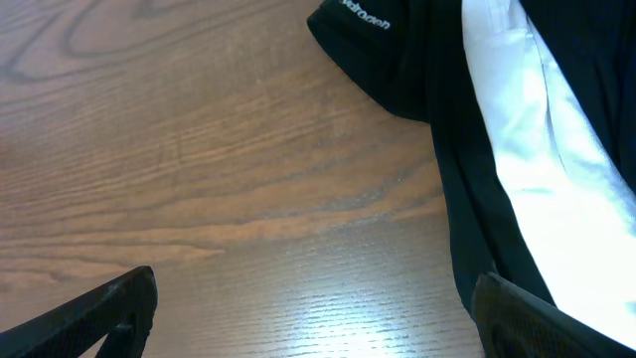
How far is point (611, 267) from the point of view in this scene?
0.171 m

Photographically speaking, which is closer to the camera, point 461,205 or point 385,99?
point 461,205

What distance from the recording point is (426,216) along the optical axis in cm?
22.6

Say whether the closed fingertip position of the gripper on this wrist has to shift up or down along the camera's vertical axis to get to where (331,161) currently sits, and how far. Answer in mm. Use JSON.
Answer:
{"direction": "up", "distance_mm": 47}

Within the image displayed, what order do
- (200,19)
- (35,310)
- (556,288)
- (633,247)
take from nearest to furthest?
(633,247) < (556,288) < (200,19) < (35,310)

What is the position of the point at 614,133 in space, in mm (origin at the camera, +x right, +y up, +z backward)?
(163, 24, -174)

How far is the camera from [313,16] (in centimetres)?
24.6

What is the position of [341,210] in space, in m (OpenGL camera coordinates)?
(0.020, -0.025, -0.245)

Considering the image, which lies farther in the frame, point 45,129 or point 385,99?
point 45,129

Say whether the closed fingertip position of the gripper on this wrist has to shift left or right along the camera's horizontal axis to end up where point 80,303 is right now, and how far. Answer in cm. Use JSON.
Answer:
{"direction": "left", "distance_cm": 5.0}

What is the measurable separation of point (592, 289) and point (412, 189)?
11.3cm

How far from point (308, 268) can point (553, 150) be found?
18.0cm

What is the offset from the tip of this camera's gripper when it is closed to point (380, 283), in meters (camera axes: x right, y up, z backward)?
(0.047, -0.042, -0.139)

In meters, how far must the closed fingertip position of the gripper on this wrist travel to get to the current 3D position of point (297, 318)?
0.174

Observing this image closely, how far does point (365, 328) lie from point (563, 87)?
0.201m

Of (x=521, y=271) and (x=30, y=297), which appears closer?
(x=521, y=271)

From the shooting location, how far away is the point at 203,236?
0.916ft

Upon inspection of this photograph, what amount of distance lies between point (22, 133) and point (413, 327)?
1.458 ft

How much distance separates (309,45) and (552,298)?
0.789ft

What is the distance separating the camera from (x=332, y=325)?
242 mm

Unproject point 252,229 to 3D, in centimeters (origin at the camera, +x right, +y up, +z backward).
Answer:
(-5.1, -4.3, -26.6)

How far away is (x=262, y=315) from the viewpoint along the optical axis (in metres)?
0.259

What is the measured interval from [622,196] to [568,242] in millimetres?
35

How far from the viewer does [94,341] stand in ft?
0.231

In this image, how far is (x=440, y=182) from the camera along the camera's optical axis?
0.225 m

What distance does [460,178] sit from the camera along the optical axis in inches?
8.13

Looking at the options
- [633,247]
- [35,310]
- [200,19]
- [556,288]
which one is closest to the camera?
[633,247]
